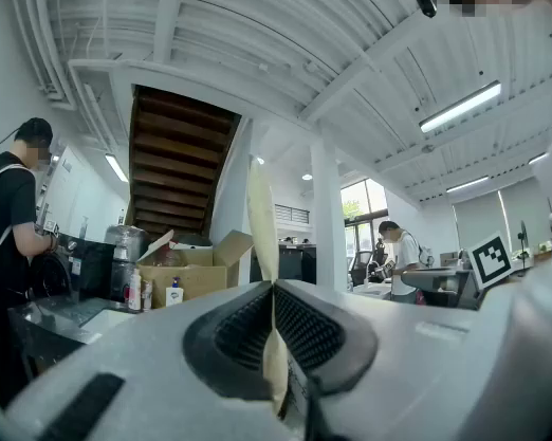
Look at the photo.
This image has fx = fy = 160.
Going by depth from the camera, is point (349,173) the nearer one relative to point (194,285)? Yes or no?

no

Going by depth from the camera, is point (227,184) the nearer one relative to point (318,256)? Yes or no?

no

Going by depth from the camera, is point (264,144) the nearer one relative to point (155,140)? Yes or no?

no

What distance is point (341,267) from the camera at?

1.53 meters

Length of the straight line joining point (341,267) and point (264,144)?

5.17 meters

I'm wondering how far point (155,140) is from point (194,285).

1.83 meters

